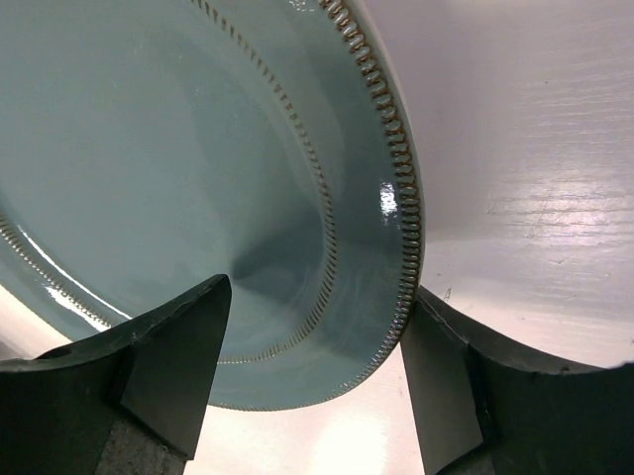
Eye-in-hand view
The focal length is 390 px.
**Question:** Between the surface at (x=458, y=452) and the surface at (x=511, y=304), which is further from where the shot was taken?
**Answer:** the surface at (x=511, y=304)

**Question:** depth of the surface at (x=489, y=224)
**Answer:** 0.144 metres

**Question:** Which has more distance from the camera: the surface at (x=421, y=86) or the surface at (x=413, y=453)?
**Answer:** the surface at (x=413, y=453)

